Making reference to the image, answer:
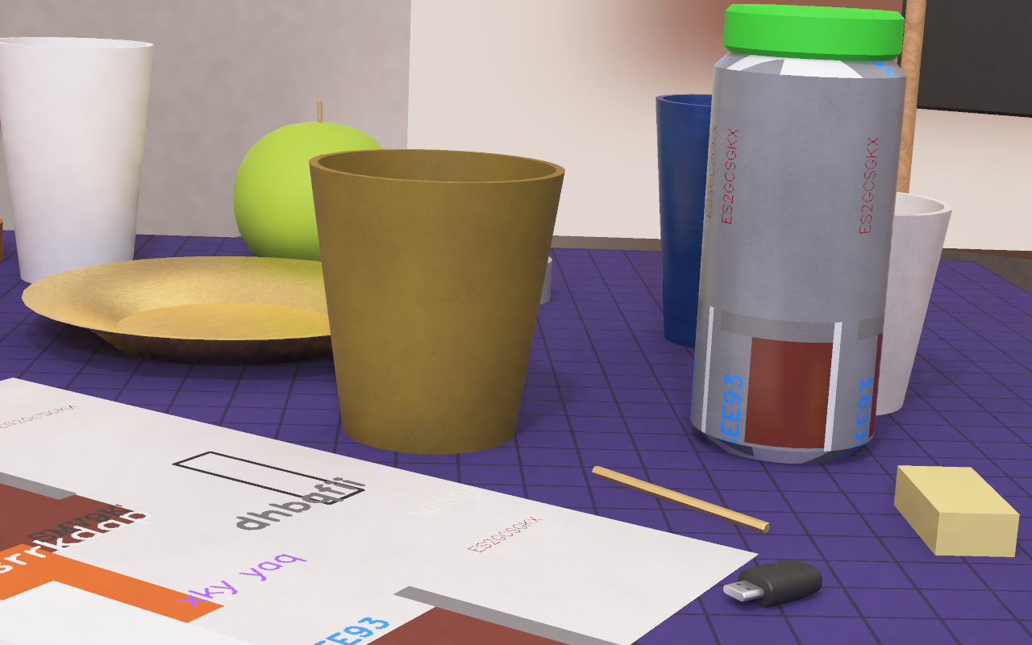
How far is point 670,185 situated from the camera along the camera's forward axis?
694 millimetres

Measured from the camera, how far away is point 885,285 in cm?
54.8

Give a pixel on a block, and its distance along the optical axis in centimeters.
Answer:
[956,511], 46.7 centimeters

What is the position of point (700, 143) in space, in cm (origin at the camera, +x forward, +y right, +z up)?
(67.8, 7.5, 7.3)

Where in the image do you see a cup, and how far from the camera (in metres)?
[73, 147], 0.753 metres

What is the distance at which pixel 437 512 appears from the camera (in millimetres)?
486

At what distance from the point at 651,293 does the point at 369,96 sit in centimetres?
475.0

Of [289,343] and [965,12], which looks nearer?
[289,343]

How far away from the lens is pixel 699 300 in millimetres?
561

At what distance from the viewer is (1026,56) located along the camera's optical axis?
2.32 m

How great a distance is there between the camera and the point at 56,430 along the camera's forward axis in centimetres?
55.0

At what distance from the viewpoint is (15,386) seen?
23.62 inches

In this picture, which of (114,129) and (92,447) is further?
(114,129)

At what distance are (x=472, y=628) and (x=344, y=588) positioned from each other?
0.131ft

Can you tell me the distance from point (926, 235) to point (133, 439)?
28.5 centimetres

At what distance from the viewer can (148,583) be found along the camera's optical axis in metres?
0.42

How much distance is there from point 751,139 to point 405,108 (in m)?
5.24

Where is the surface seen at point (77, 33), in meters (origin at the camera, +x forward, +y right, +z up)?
(4.188, -1.106, 0.730)

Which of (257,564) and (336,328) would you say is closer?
(257,564)
